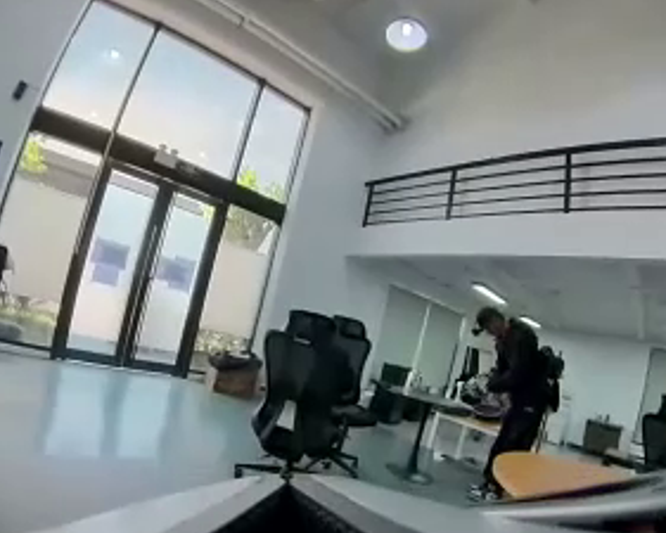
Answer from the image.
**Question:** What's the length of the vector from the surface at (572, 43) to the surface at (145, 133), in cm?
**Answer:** 547.2 cm

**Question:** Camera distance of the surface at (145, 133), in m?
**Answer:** 3.900 m

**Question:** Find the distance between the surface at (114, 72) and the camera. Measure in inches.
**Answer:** 141.2 in

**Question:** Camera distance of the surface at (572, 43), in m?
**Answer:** 3.876 m

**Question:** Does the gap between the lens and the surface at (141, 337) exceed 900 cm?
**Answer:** no

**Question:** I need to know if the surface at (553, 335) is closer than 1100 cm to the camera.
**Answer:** yes

